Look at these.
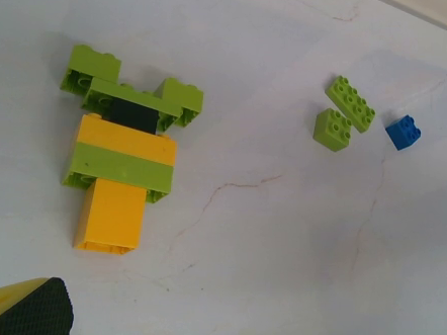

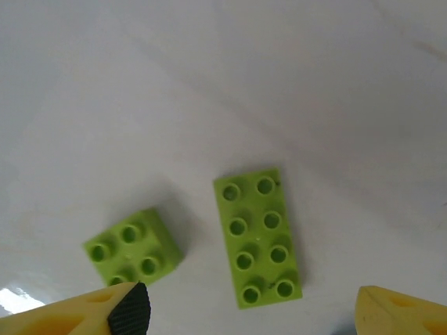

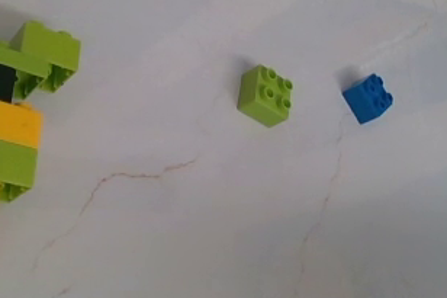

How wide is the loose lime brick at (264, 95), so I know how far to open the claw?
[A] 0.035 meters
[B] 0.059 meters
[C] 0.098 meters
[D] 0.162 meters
[A] 0.035 meters
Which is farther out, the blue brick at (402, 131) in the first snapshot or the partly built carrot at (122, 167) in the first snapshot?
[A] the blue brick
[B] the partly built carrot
[A] the blue brick
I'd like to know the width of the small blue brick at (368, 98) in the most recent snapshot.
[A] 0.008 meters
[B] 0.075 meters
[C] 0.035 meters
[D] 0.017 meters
[C] 0.035 meters
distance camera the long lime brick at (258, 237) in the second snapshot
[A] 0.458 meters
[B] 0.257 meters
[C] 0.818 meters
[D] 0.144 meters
[D] 0.144 meters
